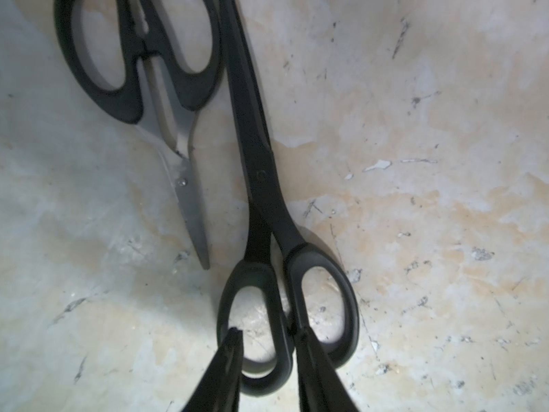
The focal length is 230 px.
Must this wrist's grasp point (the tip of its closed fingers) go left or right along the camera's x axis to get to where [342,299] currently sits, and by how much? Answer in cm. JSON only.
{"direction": "right", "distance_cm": 3.6}

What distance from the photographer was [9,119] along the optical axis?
0.092 meters

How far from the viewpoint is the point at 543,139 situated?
12.4 centimetres

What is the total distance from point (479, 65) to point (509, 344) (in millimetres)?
156

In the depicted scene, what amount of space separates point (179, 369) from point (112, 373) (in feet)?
0.104

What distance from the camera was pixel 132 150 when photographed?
9.9cm

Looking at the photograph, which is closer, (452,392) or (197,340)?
(197,340)

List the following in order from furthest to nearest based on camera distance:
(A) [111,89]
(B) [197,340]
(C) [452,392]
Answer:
(C) [452,392], (B) [197,340], (A) [111,89]

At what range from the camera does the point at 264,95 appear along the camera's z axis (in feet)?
0.337

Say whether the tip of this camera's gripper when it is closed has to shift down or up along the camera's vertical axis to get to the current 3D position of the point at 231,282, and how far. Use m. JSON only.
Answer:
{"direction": "up", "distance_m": 0.018}

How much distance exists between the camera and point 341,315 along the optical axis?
12.3 cm

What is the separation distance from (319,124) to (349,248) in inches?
2.35

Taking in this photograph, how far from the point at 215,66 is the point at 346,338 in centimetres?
13.9

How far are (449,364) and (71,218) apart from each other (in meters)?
0.215

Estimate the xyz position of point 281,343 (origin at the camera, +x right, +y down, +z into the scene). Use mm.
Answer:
(4, 64, 114)

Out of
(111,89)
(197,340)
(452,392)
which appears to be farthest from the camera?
(452,392)

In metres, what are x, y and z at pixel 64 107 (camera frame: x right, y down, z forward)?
(-0.085, -0.037, 0.093)

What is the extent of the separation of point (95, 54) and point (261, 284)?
4.45 inches

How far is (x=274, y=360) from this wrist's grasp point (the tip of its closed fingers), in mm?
37

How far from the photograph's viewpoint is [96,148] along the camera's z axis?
97 mm

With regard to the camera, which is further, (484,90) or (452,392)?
(452,392)

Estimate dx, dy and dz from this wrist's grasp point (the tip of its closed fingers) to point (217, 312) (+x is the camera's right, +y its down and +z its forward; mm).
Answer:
(-29, -1, 19)

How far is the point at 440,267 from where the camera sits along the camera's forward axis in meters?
0.128

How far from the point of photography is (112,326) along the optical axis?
108mm

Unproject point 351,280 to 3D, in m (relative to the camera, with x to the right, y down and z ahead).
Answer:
(0.041, 0.037, 0.121)

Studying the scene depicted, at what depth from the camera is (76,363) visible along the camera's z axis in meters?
0.109
